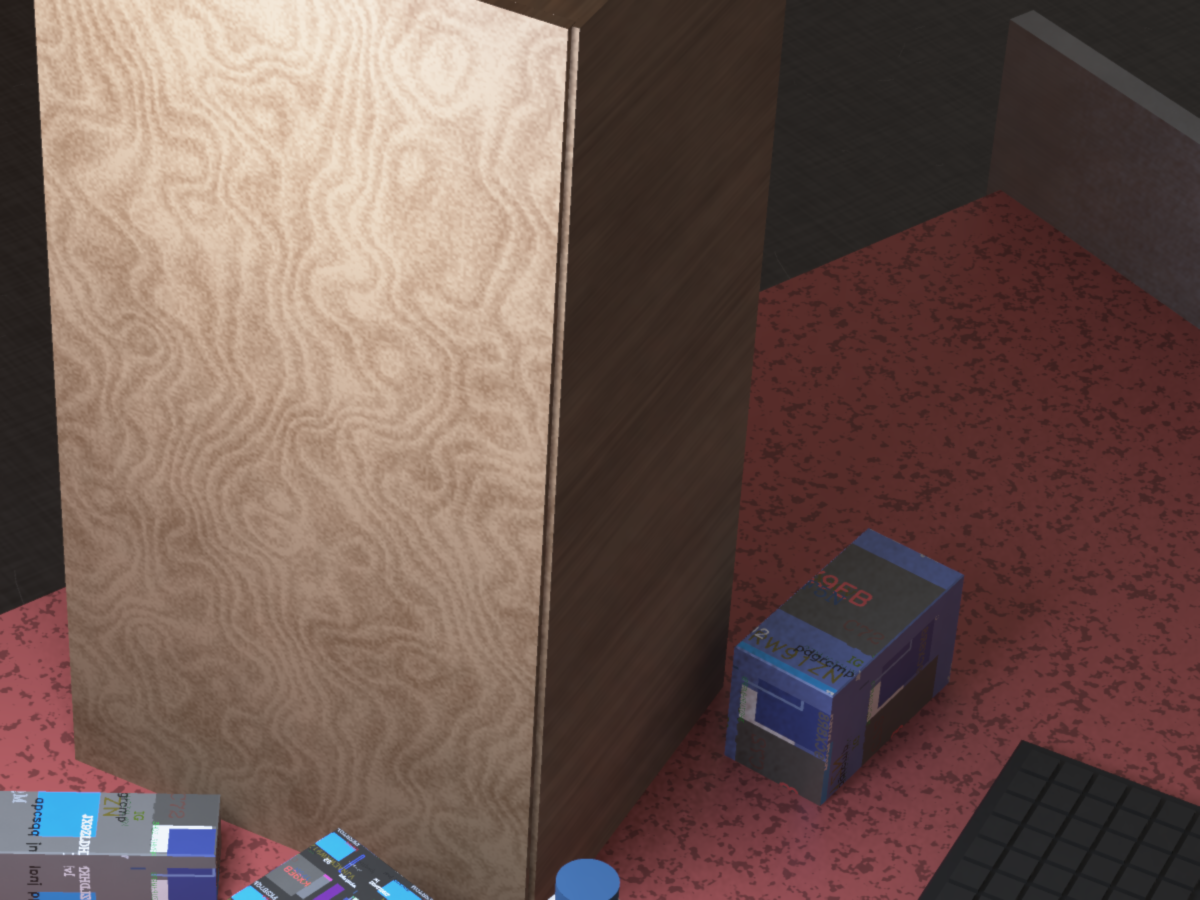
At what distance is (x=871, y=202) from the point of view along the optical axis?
3486 millimetres

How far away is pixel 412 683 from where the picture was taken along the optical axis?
1800mm

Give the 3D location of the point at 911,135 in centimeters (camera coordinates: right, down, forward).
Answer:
(29.9, -30.2, 357.8)

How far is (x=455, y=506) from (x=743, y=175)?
21.7 cm

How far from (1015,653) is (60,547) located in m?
1.188

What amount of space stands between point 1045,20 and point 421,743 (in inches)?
30.08

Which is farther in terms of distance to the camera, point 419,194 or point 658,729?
point 658,729

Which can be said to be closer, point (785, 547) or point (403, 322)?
point (403, 322)

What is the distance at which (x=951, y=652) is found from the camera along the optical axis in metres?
2.020

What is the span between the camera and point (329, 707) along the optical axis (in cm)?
183.8

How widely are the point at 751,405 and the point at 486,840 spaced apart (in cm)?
46.7

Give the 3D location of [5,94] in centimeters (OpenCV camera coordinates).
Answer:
(-56.7, -33.9, 355.9)

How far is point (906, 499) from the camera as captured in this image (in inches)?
85.05

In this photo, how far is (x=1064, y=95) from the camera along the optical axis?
2.330 meters

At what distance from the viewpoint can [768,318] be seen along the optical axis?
2.293 m

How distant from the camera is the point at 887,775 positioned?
6.485ft

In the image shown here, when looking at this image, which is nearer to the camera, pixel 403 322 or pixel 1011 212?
pixel 403 322
